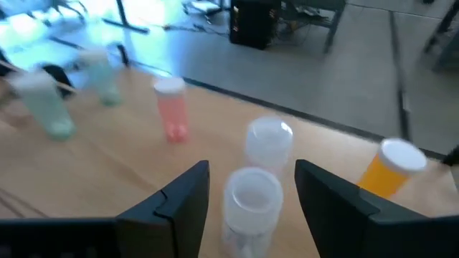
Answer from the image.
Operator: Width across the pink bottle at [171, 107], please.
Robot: 2.4 centimetres
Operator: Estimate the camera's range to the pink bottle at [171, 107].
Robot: 20.0 centimetres
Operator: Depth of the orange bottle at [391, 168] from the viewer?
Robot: 14.3 centimetres
